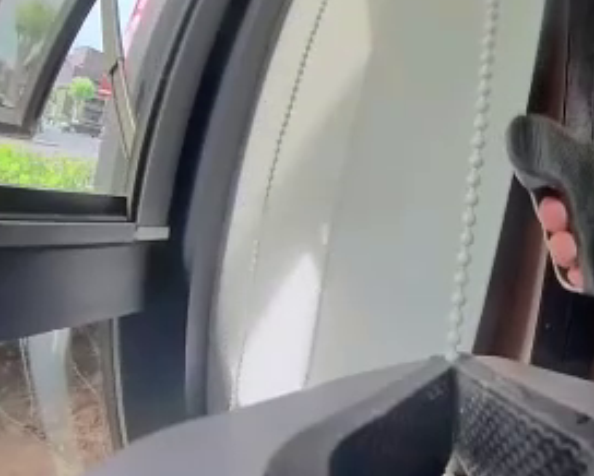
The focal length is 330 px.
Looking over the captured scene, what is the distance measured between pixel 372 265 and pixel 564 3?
0.333 metres

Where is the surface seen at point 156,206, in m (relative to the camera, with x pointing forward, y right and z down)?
(0.300, -0.122, -0.025)

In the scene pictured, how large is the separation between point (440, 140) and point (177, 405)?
37.2cm

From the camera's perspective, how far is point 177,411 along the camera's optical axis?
36.3cm

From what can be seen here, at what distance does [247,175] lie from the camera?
321mm

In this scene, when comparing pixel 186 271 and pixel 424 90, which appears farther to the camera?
pixel 186 271

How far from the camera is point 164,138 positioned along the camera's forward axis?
0.286m

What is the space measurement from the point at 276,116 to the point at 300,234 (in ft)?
0.362

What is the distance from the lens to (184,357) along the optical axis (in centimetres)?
34.5

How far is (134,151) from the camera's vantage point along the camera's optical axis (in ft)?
0.950

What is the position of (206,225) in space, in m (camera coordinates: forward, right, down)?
(0.320, -0.082, -0.010)

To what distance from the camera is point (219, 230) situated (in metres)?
0.331

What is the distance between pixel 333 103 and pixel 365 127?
39 mm

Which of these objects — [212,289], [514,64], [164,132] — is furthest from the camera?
[212,289]

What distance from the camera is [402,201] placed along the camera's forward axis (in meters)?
0.250

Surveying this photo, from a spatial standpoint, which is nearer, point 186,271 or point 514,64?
point 514,64

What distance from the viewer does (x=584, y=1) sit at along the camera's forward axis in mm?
195

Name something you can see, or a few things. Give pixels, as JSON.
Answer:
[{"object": "chain", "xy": [483, 86]}]
